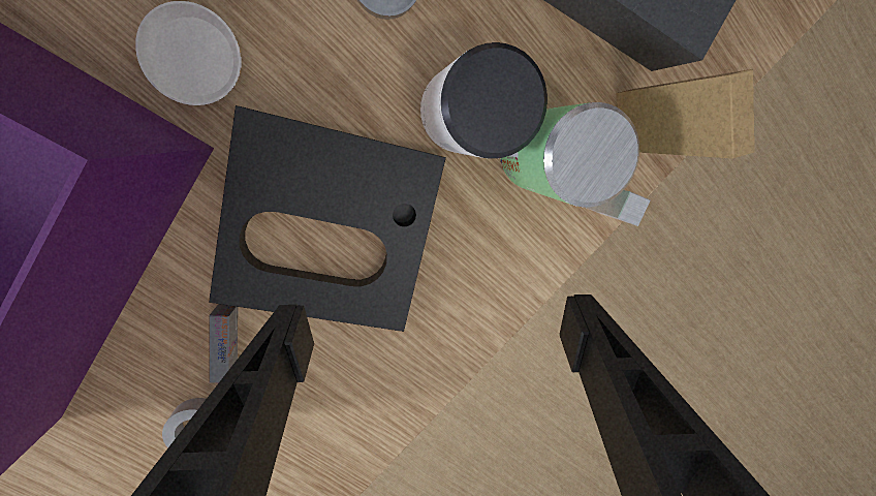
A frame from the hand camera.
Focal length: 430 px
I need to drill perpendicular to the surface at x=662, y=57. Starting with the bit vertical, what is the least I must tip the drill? 90 deg
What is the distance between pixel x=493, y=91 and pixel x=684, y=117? 16.2 cm
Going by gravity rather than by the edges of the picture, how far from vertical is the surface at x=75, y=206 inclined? 0 deg
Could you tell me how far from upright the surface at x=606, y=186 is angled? 90 deg
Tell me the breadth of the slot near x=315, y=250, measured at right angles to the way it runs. 5.4 cm
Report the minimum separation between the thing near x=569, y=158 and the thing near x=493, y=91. 0.8 cm
